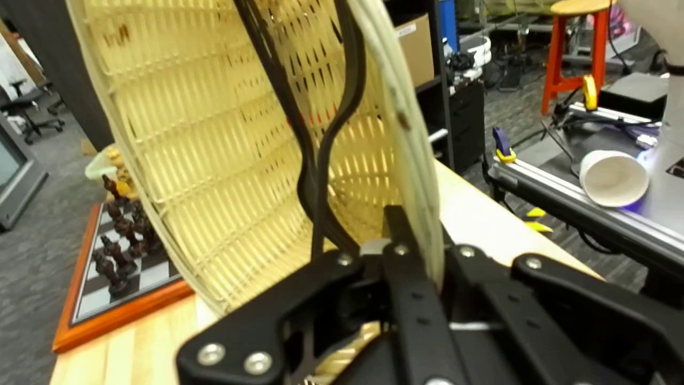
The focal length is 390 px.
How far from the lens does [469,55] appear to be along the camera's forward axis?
81.90 inches

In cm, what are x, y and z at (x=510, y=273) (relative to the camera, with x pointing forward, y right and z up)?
(11.7, 5.0, -2.4)

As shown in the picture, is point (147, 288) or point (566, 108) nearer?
point (147, 288)

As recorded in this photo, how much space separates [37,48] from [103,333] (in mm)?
839

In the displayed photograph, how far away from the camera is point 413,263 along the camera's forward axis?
0.384 ft

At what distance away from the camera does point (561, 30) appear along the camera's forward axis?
250.7 cm

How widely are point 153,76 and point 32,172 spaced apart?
3.89 m

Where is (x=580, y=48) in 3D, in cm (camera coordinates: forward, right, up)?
(305.2, 184.9, 111.8)

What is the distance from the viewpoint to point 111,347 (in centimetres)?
49.6

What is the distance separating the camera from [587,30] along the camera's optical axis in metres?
2.98

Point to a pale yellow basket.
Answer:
(213, 161)

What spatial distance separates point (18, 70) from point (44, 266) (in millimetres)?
2973

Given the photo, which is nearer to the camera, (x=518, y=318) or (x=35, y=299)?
(x=518, y=318)

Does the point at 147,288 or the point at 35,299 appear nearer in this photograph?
the point at 147,288

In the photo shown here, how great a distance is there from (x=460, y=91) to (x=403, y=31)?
0.61 m

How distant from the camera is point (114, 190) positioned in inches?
28.51

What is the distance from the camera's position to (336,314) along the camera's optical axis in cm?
11.9

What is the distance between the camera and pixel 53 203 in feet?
9.80
